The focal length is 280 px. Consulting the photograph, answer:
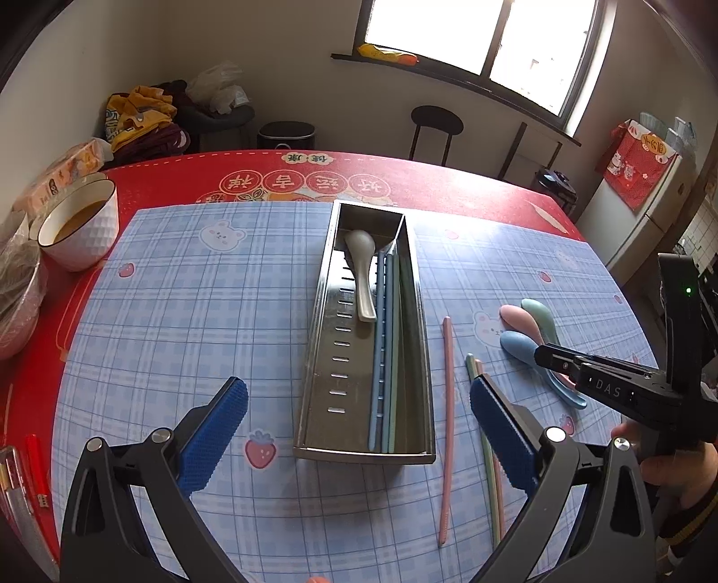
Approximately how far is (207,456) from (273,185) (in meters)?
0.42

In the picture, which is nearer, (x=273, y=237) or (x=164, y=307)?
(x=164, y=307)

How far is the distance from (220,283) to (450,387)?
257 mm

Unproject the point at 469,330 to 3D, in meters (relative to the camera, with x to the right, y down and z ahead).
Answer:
(0.126, 0.036, 0.290)

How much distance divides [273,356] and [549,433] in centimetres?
21.8

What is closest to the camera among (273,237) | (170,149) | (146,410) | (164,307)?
(146,410)

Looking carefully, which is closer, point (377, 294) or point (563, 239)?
point (377, 294)

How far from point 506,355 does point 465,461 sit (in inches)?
5.24

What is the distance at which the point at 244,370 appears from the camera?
22.1cm

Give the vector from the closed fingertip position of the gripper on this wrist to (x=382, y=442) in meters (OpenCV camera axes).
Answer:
(0.021, 0.081, 0.069)

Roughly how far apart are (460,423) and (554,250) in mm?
441

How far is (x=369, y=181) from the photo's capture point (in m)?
0.46

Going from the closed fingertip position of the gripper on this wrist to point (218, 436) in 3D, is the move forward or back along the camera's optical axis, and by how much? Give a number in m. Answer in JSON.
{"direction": "back", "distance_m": 0.051}

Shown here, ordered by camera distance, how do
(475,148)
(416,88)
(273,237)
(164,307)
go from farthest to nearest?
(475,148), (416,88), (273,237), (164,307)

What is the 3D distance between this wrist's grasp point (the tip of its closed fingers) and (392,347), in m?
0.13

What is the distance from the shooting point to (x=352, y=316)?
0.28 m

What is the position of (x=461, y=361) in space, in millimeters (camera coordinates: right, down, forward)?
(106, 64, 263)

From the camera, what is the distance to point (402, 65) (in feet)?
2.80

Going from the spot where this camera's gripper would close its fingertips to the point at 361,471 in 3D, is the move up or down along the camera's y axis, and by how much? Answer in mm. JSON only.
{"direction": "down", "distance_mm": 100}

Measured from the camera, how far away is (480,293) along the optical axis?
0.33 meters

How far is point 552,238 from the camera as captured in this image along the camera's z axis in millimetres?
483

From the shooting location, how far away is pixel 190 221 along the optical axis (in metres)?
0.33

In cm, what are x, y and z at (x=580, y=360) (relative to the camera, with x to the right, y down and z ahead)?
(15.9, 4.4, 14.4)

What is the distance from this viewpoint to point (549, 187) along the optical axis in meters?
1.06

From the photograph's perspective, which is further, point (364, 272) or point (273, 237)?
point (273, 237)

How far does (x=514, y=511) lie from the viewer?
0.17 meters

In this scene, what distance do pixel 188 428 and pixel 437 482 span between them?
0.20m
